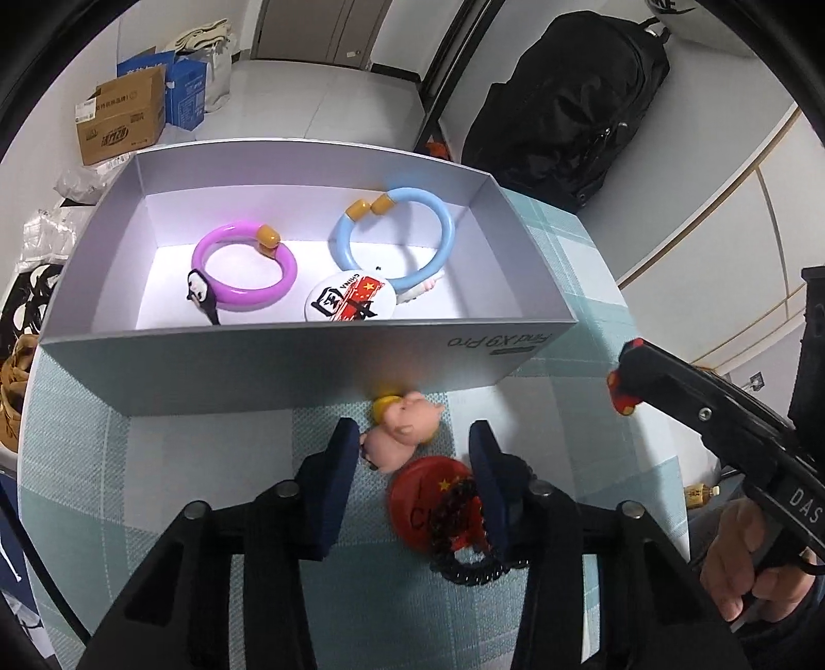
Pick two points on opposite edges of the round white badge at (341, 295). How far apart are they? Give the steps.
Real size ≈ 4.1 cm
Endpoints: (308, 296), (395, 295)
Size in the image = √((395 − 308)² + (296 − 295)²) = 87 px
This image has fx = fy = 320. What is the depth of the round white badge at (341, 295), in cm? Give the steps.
Distance = focal length × real size / size in the image = 320 × 4.1 / 87 = 15.1 cm
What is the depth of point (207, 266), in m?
0.13
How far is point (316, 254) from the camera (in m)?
0.16
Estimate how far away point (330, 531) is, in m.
0.07
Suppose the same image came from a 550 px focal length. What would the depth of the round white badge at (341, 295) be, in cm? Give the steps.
Distance = focal length × real size / size in the image = 550 × 4.1 / 87 = 25.9 cm
